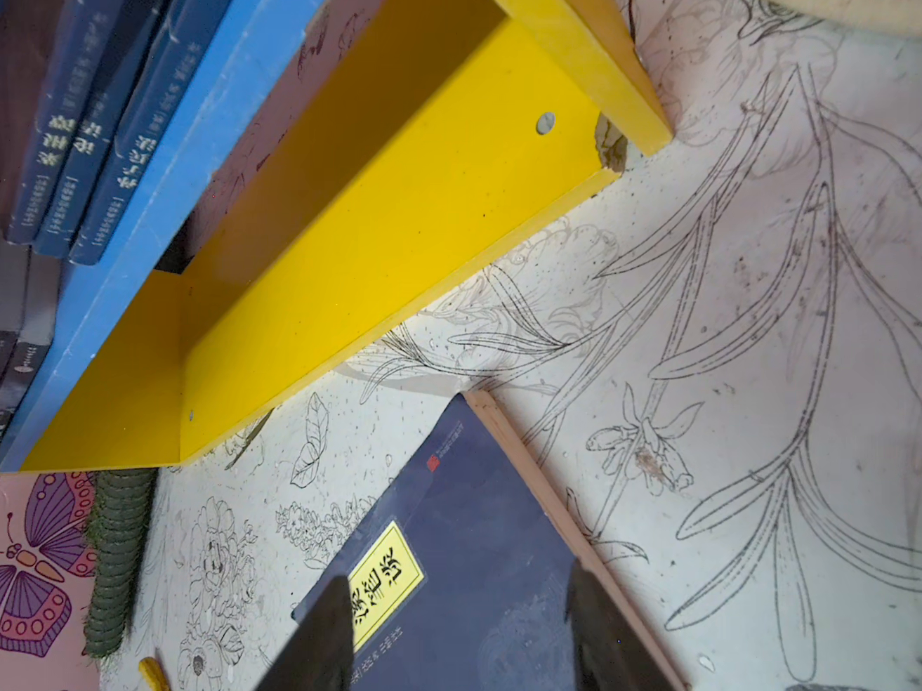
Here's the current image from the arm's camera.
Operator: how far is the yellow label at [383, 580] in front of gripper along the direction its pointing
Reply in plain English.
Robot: The yellow label at [383, 580] lies ahead of the gripper tips, along the gripper axis, by 10.5 centimetres.
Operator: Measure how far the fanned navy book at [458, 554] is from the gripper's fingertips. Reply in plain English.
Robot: The straight-line distance between the gripper tips and the fanned navy book at [458, 554] is 13.1 centimetres.
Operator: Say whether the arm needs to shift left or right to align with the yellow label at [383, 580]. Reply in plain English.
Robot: In the photo, the yellow label at [383, 580] is found to the left of the gripper.
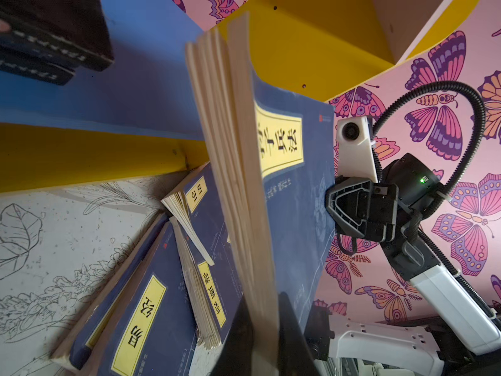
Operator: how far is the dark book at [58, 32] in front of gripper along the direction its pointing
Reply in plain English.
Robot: The dark book at [58, 32] lies ahead of the gripper tips, along the gripper axis, by 5.5 centimetres.
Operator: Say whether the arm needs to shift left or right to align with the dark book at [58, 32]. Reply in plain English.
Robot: In the photo, the dark book at [58, 32] is found to the left of the gripper.
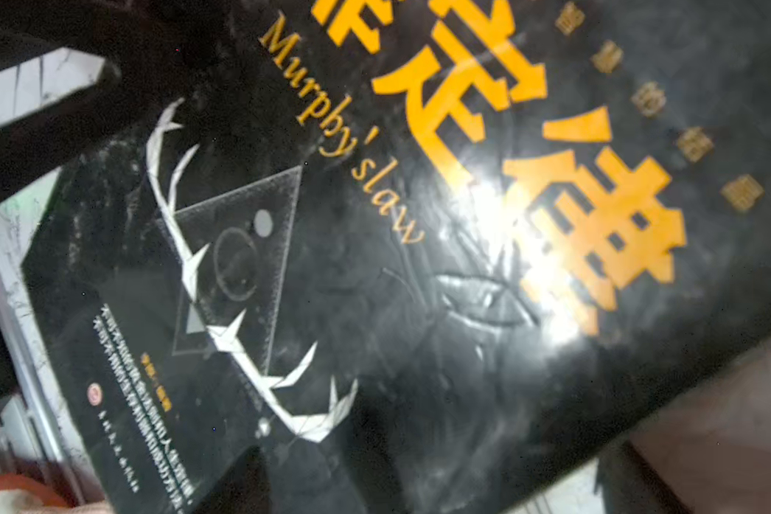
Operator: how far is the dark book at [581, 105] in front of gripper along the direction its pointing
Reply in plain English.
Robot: The dark book lies ahead of the gripper tips, along the gripper axis, by 1.0 centimetres.
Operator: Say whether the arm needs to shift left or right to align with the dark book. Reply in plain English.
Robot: In the photo, the dark book is found to the right of the gripper.
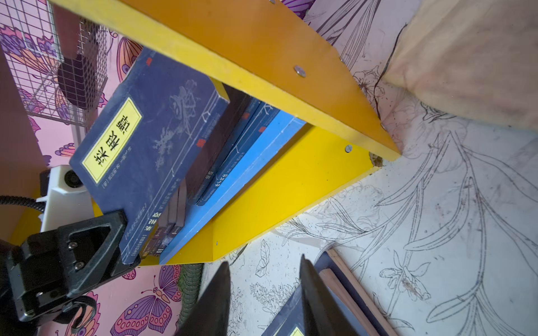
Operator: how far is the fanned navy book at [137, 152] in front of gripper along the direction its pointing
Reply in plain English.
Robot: The fanned navy book at [137, 152] lies ahead of the gripper tips, along the gripper axis, by 10.6 centimetres.
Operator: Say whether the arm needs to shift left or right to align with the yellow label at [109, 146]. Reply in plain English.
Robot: In the photo, the yellow label at [109, 146] is found to the left of the gripper.
